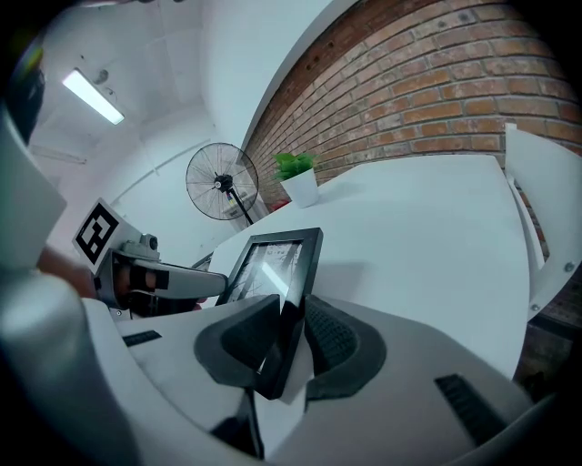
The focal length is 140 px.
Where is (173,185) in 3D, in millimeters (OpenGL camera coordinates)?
(-2327, 891, -2133)

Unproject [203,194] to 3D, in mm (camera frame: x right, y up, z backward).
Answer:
(-867, 355, -1186)

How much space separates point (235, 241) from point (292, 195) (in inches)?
9.20

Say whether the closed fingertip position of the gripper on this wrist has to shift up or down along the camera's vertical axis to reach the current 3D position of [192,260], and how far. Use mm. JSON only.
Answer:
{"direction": "down", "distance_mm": 599}

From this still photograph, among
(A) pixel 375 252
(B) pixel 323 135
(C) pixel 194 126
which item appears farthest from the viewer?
(C) pixel 194 126

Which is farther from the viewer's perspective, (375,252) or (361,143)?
(361,143)

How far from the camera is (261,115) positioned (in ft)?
3.33

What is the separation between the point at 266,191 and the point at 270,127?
1.15 metres

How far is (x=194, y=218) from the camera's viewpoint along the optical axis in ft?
8.05

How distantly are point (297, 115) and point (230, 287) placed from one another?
1.07 meters

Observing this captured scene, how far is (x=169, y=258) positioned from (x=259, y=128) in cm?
302.3

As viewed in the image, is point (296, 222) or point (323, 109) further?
point (323, 109)

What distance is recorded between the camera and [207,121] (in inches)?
83.00

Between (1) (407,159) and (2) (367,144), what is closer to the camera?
(1) (407,159)

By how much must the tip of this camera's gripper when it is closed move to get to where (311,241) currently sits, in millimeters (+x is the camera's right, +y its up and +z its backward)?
(26, 42, -27)

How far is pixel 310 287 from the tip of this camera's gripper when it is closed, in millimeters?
26

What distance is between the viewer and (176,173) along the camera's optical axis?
2.11 meters

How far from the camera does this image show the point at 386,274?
0.12m

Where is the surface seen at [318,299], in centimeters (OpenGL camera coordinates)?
(2.0, -5.2, -9.6)

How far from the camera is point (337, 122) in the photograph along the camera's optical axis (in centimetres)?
60.1

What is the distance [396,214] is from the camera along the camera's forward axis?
0.636ft

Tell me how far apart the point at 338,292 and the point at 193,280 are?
0.489 feet

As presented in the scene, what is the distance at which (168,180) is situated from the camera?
6.801 feet

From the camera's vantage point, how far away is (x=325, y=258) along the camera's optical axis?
7.46 inches

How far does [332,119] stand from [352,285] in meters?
0.83

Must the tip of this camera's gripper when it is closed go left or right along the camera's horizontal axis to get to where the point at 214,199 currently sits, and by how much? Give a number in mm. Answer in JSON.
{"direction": "left", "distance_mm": 806}

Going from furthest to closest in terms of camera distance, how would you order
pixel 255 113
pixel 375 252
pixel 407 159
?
pixel 255 113, pixel 407 159, pixel 375 252
